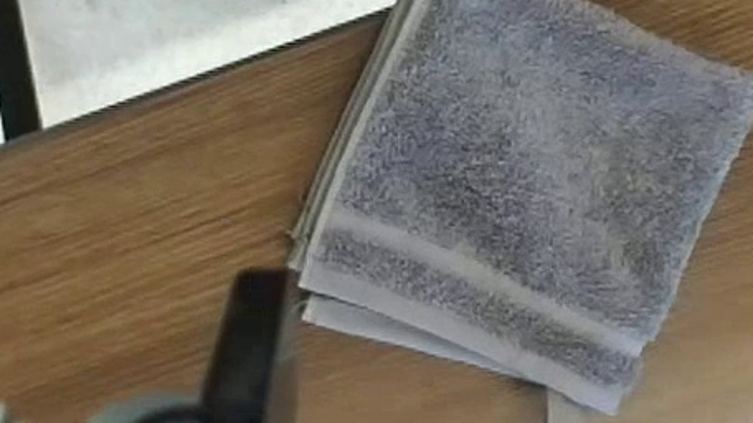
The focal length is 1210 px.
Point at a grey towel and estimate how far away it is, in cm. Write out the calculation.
Location: (542, 129)
Opposite edges: (446, 346), (598, 9)
Apparent size = √((598 - 446)² + (346 - 9)²) = 370 px
Physical size ≈ 16.9 cm
Depth = focal length × physical size / apparent size = 1210 × 16.9 / 370 = 55.3 cm
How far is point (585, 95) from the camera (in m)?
0.554
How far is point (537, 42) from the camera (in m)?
0.538
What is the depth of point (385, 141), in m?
0.541
